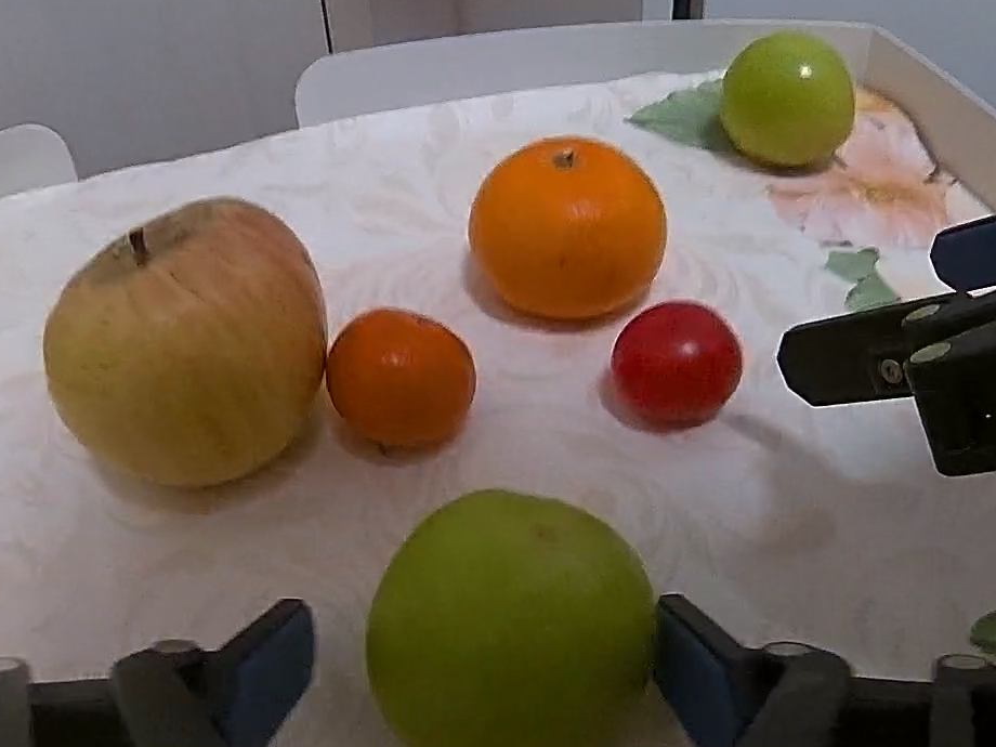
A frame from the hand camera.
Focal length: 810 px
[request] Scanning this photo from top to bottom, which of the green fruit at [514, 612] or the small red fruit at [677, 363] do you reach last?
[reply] the green fruit
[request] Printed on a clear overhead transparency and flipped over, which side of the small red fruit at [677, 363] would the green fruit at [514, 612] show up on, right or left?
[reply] right
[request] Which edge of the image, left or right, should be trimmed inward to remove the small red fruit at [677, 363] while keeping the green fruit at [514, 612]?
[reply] right
